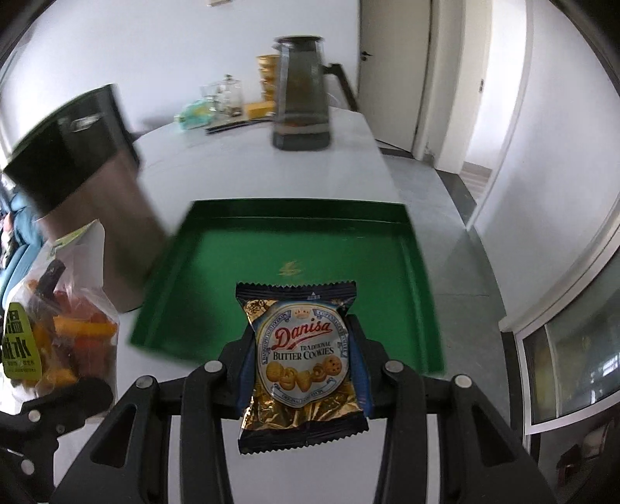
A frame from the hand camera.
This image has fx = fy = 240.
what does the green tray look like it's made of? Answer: it looks like it's made of plastic.
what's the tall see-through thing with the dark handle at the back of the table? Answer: it's a pitcher with a lid.
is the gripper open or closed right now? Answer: closed on a packet
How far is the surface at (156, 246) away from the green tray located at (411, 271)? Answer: 12 in or so.
